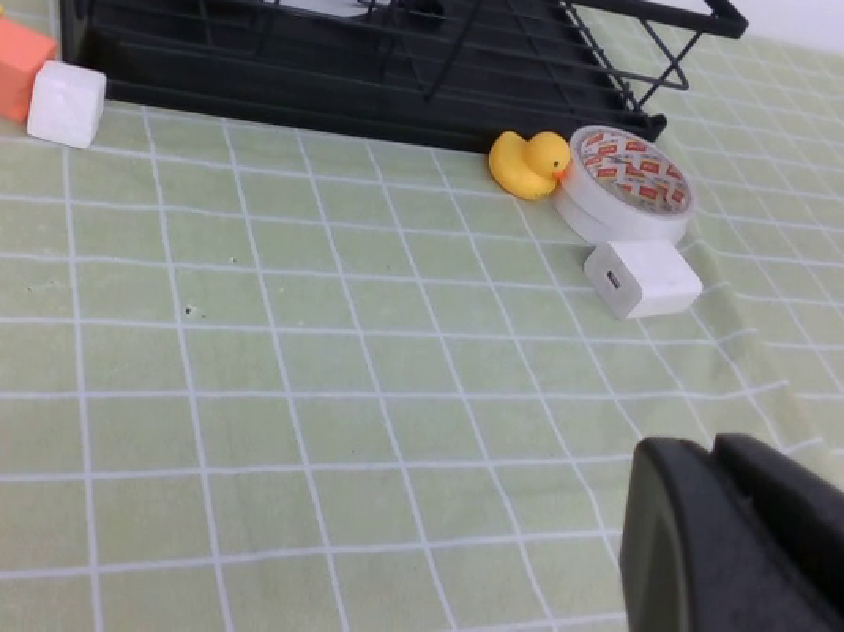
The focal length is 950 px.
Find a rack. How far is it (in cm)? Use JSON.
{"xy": [488, 49], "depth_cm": 69.4}
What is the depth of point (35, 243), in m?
0.460
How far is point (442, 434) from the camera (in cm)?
46.4
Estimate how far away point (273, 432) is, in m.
0.429
